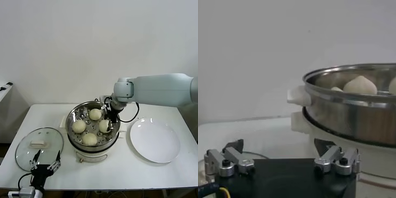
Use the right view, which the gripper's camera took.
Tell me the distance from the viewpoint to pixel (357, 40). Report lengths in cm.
67.7 cm, roughly.
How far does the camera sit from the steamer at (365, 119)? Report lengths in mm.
Its depth is about 257 mm.
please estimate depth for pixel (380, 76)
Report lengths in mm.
484 mm, roughly.
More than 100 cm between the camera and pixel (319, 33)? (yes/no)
No
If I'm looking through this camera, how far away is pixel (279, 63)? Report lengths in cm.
It's 66.9 cm away.
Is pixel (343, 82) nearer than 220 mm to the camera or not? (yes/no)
No
